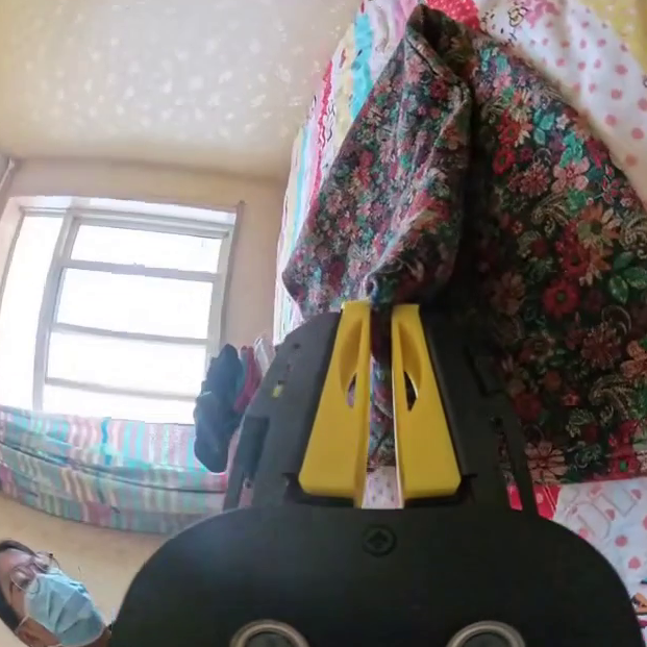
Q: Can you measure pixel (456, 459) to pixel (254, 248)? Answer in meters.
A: Around 2.04 m
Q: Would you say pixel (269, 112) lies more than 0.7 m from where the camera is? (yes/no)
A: Yes
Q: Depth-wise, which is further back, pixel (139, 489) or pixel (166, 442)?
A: Pixel (166, 442)
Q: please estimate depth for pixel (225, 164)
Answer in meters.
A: Around 1.86 m
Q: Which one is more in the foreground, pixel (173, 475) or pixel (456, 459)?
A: Pixel (456, 459)
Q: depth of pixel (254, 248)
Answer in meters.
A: Around 1.96 m
